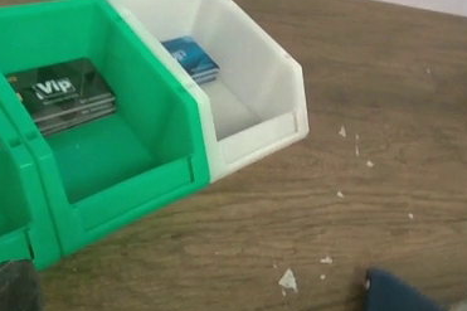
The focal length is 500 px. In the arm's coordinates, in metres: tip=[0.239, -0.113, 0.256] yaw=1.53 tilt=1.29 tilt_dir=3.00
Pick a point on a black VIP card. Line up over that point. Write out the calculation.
Black VIP card: pixel (56, 90)
Where the gripper would land: below the picture
Offset right in the picture ≈ -0.107 m
Offset up in the picture ≈ 0.264 m
Picture right, in the arm's axes = (cos(yaw), sin(yaw)) = (cos(1.53), sin(1.53)) = (0.041, 0.999)
Picture up, in the arm's axes = (-sin(yaw), cos(yaw)) = (-0.999, 0.041)
Move = offset right · picture right + offset up · picture up = -0.107 · (0.041, 0.999) + 0.264 · (-0.999, 0.041) = (-0.268, -0.096) m
Target = tip + move = (0.239, -0.113) + (-0.268, -0.096) = (-0.029, -0.209) m
Length of the move = √((-0.268)² + (-0.096)²) = 0.285 m
Lined up before moving (within 0.02 m)? 0.285 ≥ 0.02, so no
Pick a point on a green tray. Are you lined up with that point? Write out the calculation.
Green tray: pixel (112, 169)
Where the gripper would land: below the picture
Offset right in the picture ≈ -0.046 m
Offset up in the picture ≈ 0.211 m
Picture right, in the arm's axes = (cos(yaw), sin(yaw)) = (cos(1.53), sin(1.53)) = (0.041, 0.999)
Picture up, in the arm's axes = (-sin(yaw), cos(yaw)) = (-0.999, 0.041)
Move = offset right · picture right + offset up · picture up = -0.046 · (0.041, 0.999) + 0.211 · (-0.999, 0.041) = (-0.213, -0.037) m
Target = tip + move = (0.239, -0.113) + (-0.213, -0.037) = (0.026, -0.150) m
Length of the move = √((-0.213)² + (-0.037)²) = 0.216 m
Lined up (within 0.02 m)? 0.216 ≥ 0.02, so no
